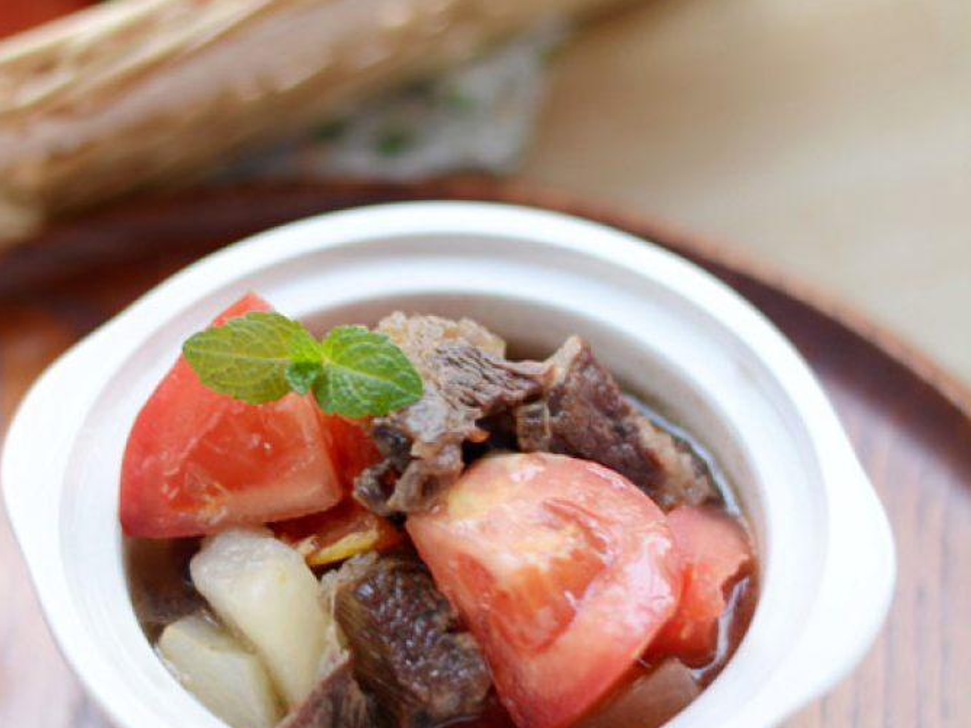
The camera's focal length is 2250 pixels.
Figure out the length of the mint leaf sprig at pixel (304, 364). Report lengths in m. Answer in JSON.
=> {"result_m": 0.040}
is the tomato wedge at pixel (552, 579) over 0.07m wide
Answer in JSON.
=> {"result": false}
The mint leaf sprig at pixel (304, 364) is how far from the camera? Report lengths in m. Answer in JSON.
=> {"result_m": 0.380}
